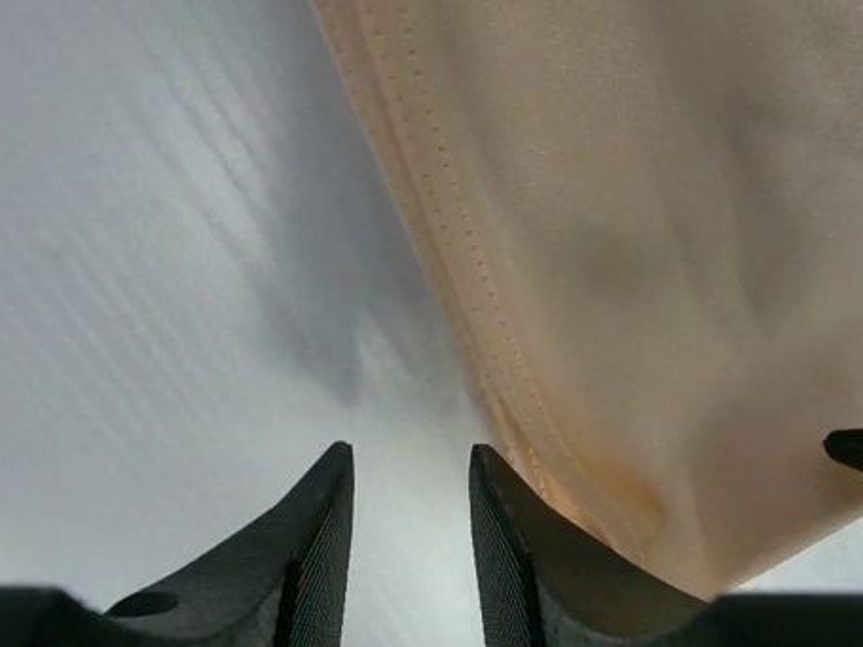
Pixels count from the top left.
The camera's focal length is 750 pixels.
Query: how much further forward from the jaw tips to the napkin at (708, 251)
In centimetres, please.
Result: Something like 2.6 centimeters.
